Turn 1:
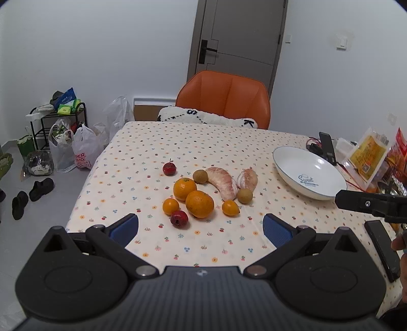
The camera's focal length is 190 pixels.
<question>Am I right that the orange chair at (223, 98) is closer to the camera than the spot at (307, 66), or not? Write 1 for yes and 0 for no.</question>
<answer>1</answer>
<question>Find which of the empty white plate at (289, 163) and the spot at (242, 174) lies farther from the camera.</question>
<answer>The empty white plate at (289, 163) is the farther one.</answer>
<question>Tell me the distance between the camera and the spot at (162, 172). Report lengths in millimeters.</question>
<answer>Estimated at 372 mm.</answer>
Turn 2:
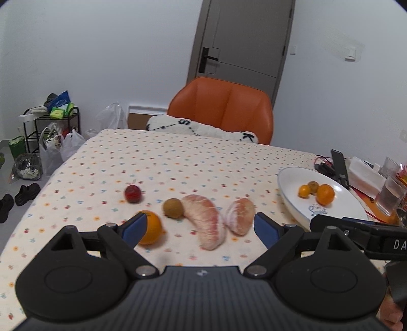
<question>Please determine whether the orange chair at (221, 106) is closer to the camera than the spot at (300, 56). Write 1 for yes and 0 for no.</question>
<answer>1</answer>
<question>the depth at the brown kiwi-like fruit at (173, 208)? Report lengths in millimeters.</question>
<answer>237 mm from the camera.</answer>
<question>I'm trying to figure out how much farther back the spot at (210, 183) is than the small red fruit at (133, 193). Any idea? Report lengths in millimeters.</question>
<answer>Around 85 mm deeper.</answer>
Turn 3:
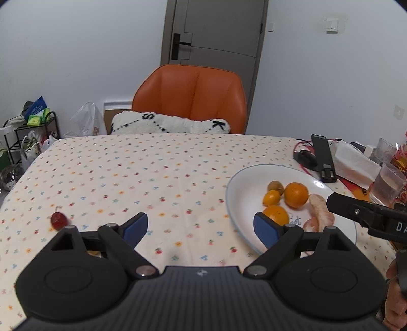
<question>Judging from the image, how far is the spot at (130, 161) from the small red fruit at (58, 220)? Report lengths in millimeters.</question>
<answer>The distance is about 184 mm.</answer>
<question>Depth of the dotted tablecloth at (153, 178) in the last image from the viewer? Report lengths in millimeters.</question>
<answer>The dotted tablecloth at (153, 178) in the last image sits about 311 mm away.</answer>
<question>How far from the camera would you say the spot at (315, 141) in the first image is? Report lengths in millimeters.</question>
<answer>Looks like 696 mm.</answer>
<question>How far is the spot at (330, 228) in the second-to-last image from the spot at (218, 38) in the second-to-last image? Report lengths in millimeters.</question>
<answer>Just about 1735 mm.</answer>
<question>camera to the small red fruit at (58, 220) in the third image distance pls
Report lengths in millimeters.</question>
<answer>186 mm, roughly.</answer>
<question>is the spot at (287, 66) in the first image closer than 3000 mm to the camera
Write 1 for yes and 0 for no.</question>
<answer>1</answer>
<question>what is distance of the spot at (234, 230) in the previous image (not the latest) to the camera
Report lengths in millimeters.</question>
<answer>I'd say 229 mm.</answer>
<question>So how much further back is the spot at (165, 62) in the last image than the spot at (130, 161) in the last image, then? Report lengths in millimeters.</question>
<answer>It's 1021 mm farther away.</answer>
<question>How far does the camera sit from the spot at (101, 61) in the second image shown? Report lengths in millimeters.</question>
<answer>The camera is 1305 mm from the spot at (101, 61) in the second image shown.</answer>
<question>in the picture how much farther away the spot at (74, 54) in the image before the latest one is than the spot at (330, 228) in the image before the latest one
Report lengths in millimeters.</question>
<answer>Approximately 1111 mm.</answer>
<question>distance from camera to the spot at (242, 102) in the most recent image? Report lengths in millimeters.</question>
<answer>669 mm, roughly.</answer>
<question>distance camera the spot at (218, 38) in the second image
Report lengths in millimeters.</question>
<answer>It's 1358 mm away.</answer>
